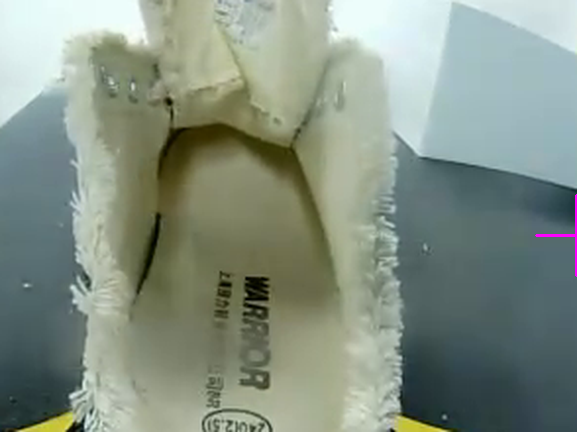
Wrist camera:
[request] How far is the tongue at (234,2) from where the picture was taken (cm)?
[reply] Looks like 14.0 centimetres.
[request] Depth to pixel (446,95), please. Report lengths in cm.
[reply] Pixel (446,95) sits about 32.4 centimetres away.
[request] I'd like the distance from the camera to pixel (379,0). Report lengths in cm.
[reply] Roughly 42.9 centimetres.
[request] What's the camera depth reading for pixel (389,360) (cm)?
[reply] It's 9.0 centimetres away.
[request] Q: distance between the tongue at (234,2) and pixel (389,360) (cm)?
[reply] It comes to 13.0 centimetres.
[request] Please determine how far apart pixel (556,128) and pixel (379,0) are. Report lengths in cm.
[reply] Around 23.6 centimetres, point to point.
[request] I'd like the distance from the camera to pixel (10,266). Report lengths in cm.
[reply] The camera is 16.0 centimetres from pixel (10,266).
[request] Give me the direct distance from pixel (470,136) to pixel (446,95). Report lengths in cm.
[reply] They're about 4.7 centimetres apart.
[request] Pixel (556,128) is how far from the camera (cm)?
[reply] About 34.8 centimetres from the camera.
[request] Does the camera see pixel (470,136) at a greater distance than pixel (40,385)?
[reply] Yes.
